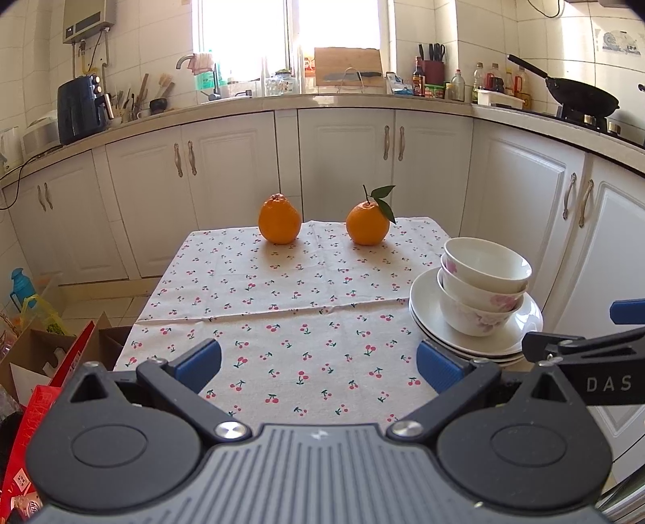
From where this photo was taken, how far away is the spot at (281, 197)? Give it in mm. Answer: I'd say 555 mm.
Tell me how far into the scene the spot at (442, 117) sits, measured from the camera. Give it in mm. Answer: Roughly 1068 mm.
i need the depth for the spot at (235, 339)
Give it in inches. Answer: Its depth is about 14.6 in.
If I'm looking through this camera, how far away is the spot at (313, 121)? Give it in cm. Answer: It's roughly 105.7 cm from the lens.
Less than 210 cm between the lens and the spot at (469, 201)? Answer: Yes
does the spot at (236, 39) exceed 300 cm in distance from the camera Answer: No
